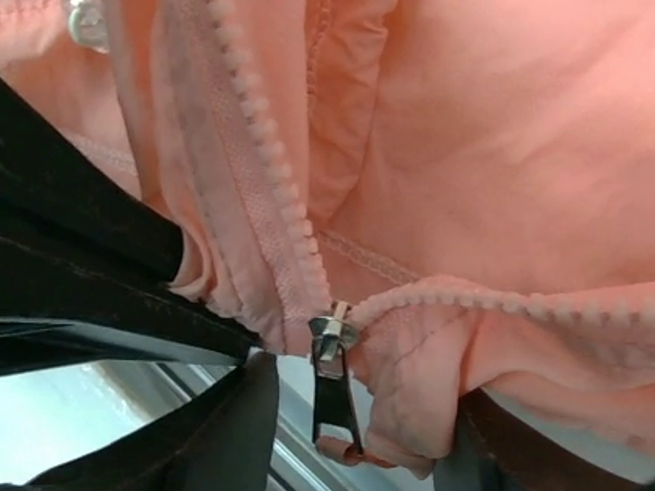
Say which is nearer to the lens: the point at (166,473) or the point at (588,401).

The point at (166,473).

Say which is nearer to the lens: the point at (651,14) or the point at (518,351).

The point at (518,351).

Say which is nearer to the lens: the point at (167,55) or the point at (421,66).

The point at (167,55).

How much distance separates the camera from the point at (641,310)?

8.8 cm.

